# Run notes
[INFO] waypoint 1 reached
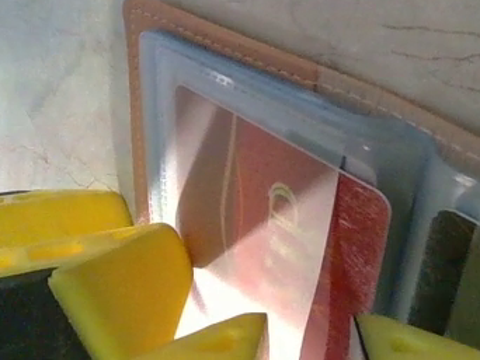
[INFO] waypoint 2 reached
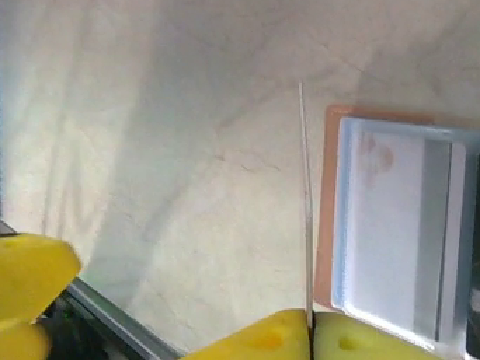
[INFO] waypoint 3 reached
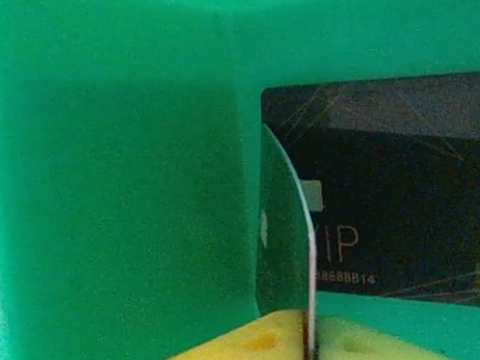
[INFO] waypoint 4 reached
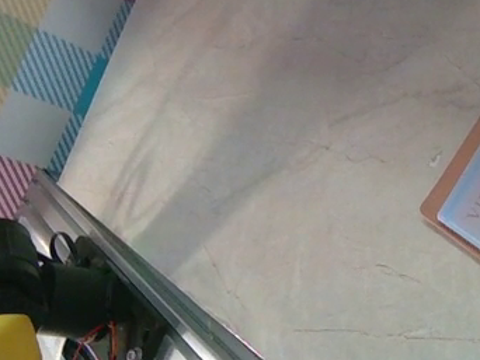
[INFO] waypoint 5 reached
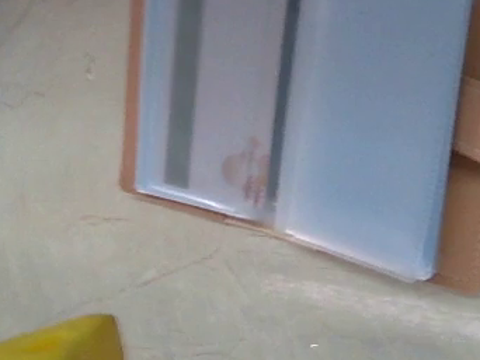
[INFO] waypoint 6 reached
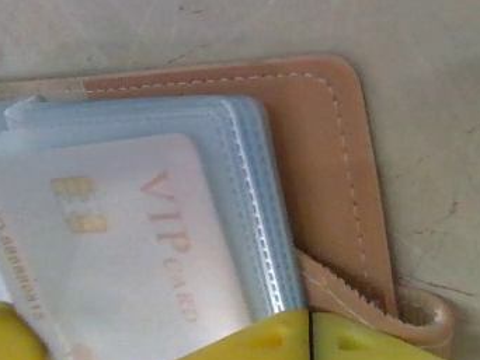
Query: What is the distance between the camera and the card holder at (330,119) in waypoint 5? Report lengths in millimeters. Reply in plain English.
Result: Its depth is about 180 millimetres.
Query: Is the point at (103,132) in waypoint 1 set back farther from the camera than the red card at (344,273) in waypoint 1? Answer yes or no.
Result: yes
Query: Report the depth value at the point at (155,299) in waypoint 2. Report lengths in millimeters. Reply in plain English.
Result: Around 435 millimetres.
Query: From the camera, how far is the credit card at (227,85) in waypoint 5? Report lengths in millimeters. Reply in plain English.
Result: That's 208 millimetres.
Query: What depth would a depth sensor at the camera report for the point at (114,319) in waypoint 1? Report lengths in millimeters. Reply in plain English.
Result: Depth: 109 millimetres.
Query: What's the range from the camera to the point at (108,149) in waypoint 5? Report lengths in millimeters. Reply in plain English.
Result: It's about 266 millimetres away.
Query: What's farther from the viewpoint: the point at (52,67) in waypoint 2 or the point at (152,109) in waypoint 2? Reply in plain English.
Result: The point at (52,67) in waypoint 2 is more distant.
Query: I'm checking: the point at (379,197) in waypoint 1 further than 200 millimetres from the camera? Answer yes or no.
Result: no
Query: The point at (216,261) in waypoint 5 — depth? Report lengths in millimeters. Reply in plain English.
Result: It's about 237 millimetres away.
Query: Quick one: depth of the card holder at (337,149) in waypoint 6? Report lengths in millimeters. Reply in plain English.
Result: Maybe 85 millimetres.
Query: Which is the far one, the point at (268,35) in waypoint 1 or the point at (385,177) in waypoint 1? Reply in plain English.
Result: That's the point at (268,35) in waypoint 1.
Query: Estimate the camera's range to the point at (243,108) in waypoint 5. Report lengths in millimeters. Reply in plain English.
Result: Depth: 206 millimetres.
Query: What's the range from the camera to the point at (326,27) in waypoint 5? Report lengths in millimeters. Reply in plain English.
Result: About 177 millimetres.
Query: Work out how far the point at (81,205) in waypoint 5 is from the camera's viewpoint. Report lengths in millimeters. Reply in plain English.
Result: Close to 281 millimetres.
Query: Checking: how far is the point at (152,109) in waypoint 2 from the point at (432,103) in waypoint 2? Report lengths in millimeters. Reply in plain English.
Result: Around 232 millimetres.
